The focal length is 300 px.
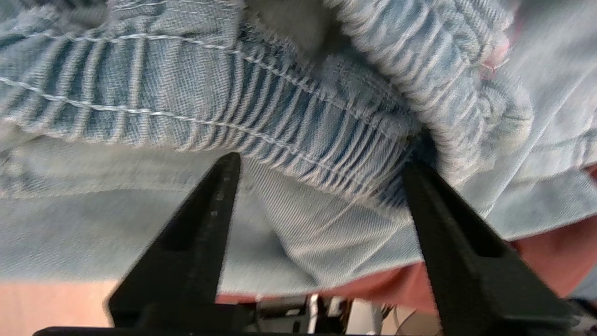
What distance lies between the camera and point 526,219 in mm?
209
